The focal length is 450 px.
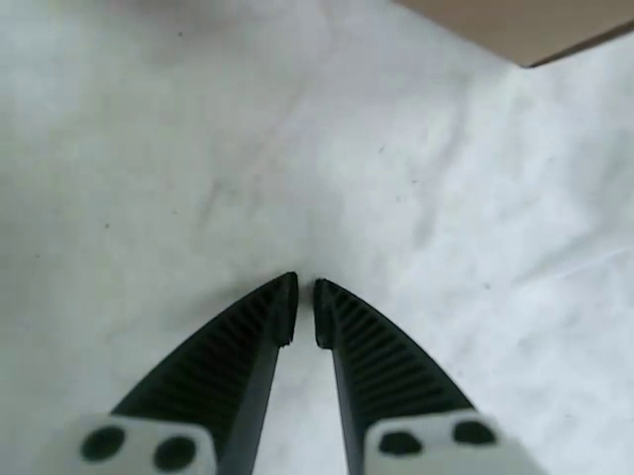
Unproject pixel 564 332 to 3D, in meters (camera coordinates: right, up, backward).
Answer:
(0.068, -0.027, -0.127)

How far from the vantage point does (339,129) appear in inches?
4.65

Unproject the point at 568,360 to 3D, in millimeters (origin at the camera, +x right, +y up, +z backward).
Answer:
(70, -35, -128)

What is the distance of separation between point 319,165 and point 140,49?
5.5 centimetres

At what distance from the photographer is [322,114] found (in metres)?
0.12

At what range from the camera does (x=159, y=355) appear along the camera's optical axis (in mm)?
132

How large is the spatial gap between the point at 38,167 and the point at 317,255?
8.0 centimetres

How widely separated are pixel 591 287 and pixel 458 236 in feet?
0.13

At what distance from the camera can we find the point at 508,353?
0.13m

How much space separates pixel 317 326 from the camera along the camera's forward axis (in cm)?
11.8

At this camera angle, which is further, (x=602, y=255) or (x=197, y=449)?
(x=602, y=255)

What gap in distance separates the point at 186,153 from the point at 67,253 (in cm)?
4.5

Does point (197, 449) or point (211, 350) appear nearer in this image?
point (197, 449)

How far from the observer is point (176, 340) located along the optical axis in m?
0.13

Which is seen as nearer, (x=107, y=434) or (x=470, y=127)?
(x=107, y=434)

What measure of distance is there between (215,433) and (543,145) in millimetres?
104

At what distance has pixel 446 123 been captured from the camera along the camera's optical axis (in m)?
0.12

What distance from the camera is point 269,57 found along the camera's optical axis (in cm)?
11.5

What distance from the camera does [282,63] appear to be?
0.379 ft

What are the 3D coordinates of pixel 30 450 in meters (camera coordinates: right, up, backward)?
(-0.091, -0.066, -0.138)
